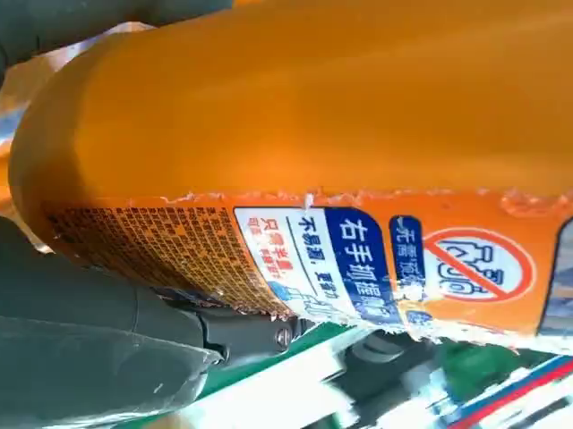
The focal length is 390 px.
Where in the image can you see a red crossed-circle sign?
(479, 265)

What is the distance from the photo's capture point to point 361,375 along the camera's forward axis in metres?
0.741

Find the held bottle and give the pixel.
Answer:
[339,134]

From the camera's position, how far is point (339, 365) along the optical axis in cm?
74.1

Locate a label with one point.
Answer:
(339,258)

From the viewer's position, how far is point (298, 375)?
2.316 feet

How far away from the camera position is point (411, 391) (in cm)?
73.7

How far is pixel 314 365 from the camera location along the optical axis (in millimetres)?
709

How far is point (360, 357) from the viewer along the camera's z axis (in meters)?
0.727

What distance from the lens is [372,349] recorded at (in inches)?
28.32
